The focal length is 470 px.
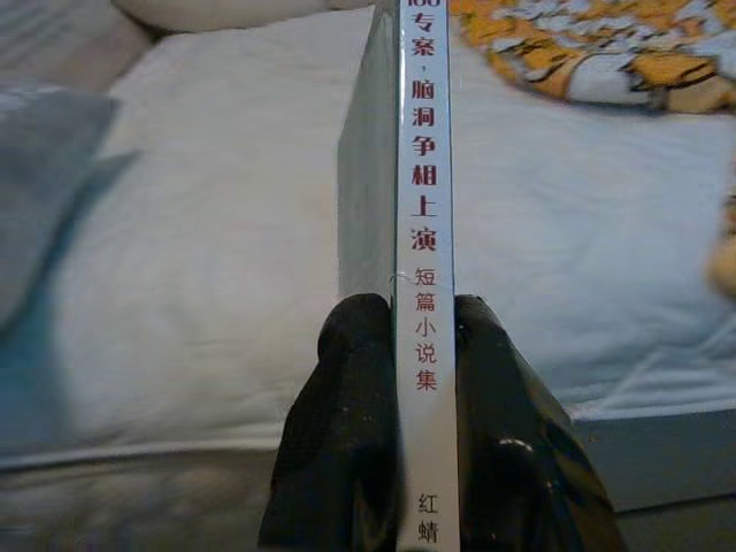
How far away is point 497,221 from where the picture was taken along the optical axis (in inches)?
17.94

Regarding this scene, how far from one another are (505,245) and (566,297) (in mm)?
71

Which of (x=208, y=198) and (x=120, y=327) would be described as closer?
(x=120, y=327)

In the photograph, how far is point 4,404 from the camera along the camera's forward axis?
37.6 cm

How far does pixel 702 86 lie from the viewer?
0.545 meters

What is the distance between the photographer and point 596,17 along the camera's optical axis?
2.824 ft

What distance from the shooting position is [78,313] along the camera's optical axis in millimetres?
414

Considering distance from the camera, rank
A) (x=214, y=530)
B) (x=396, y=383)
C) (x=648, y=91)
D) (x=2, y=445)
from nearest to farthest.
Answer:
(x=396, y=383)
(x=2, y=445)
(x=214, y=530)
(x=648, y=91)

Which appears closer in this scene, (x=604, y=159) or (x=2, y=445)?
(x=2, y=445)

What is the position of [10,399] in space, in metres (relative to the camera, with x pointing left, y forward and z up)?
(0.293, 0.377, -0.097)

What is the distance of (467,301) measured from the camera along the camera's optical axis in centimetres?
9.1

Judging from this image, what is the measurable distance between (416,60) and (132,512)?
1.557ft

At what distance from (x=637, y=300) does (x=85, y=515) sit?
51.8 centimetres

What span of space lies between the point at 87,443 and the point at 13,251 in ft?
0.565

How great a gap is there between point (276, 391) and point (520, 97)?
530mm

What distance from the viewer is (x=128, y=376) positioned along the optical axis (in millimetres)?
381

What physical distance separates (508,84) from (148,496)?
2.256ft

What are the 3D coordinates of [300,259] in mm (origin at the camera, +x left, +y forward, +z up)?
(69, 438, 18)

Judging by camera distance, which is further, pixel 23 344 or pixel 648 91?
pixel 648 91

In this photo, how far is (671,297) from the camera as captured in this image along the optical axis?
391 mm

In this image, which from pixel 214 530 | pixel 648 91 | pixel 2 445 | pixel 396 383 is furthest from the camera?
pixel 648 91

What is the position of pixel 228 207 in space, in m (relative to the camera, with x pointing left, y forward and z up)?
(0.159, 0.511, 0.078)

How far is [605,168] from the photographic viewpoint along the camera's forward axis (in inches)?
19.82
